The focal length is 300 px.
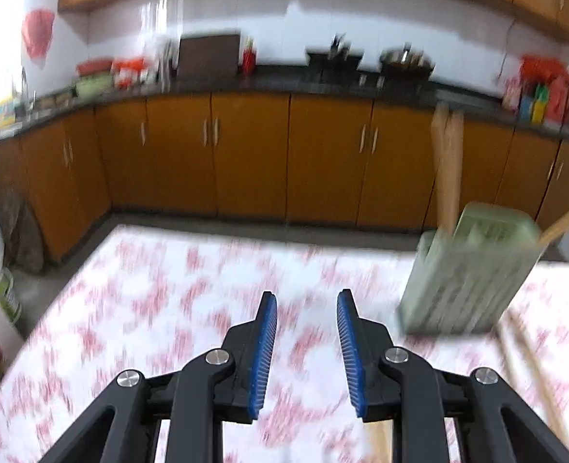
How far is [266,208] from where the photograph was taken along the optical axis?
5.211 feet

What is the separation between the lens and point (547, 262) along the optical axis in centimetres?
133.2

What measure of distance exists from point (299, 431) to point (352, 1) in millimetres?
1984

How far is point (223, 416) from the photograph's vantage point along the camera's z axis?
0.068m

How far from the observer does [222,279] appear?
0.389m

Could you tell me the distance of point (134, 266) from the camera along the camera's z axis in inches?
15.83

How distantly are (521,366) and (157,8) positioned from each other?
2.418 m

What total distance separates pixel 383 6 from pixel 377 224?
4.443ft

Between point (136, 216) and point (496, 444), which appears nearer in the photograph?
point (496, 444)

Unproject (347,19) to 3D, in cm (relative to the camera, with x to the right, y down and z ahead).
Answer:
(35.5, -128.3, 145.0)

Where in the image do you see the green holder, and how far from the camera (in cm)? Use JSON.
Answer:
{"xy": [468, 277], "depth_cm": 24.4}

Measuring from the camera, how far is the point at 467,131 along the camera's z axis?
3.939 feet

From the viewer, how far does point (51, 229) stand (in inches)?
46.87

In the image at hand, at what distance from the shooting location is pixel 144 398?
0.218ft

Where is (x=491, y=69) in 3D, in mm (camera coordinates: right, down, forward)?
(1368, -1085, 1422)

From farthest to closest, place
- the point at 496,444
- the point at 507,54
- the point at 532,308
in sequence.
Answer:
the point at 507,54, the point at 532,308, the point at 496,444

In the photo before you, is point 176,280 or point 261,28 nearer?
point 176,280

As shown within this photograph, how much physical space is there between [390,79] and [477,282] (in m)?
1.482
